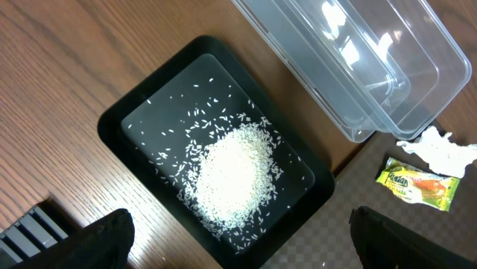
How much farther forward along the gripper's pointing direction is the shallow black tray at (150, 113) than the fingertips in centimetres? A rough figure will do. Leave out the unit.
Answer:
23
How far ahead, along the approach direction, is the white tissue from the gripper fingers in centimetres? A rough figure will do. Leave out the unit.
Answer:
26
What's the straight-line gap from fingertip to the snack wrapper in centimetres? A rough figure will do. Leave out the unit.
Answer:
40
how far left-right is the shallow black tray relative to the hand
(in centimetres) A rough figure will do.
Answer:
left 12
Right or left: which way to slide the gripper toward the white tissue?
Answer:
right
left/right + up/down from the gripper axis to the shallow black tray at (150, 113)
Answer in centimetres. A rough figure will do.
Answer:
left 12 and down 4
